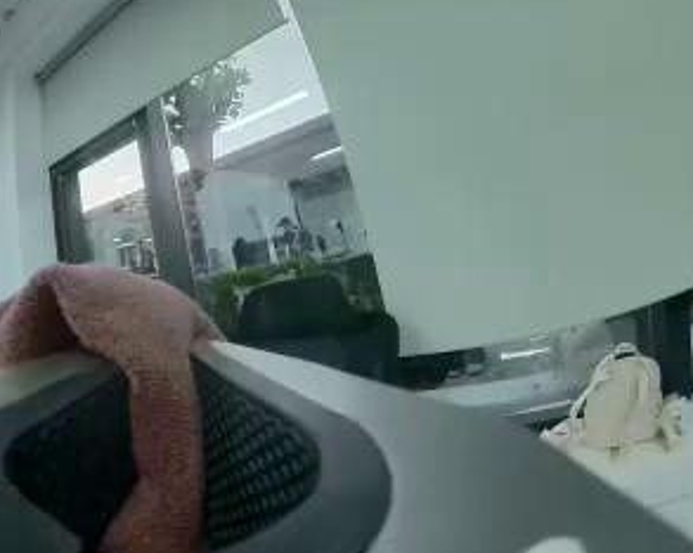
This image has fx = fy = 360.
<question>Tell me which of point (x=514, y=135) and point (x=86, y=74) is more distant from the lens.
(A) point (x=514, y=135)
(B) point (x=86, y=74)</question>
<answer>B</answer>
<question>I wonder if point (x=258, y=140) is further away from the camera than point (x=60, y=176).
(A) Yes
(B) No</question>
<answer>B</answer>
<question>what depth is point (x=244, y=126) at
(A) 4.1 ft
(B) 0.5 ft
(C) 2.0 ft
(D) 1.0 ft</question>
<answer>A</answer>
